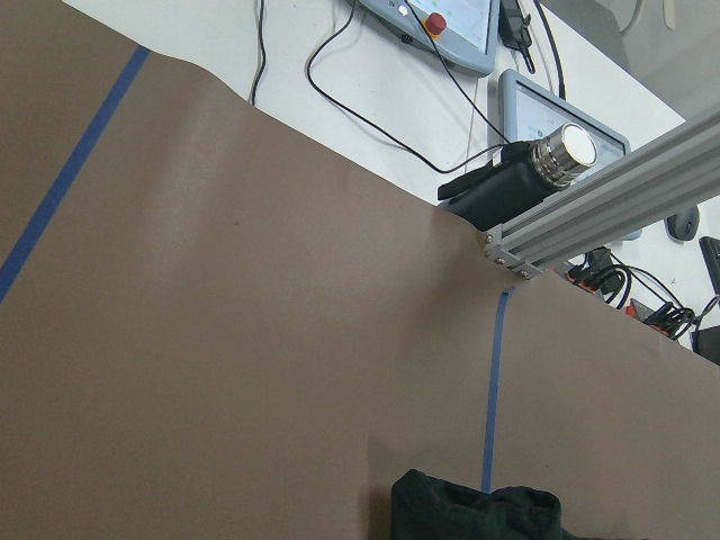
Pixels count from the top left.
So how far away from us is the point at (29, 216) in this picture, in meters?
0.347
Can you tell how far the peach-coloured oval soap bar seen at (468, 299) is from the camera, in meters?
Not in frame
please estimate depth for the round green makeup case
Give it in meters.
Round green makeup case not found
Is the point at (516, 217) or the aluminium bar seen at (608, 197) the nearer one?
aluminium bar seen at (608, 197)
does the camera sit more than 0.8 meters from the point at (69, 135)
No
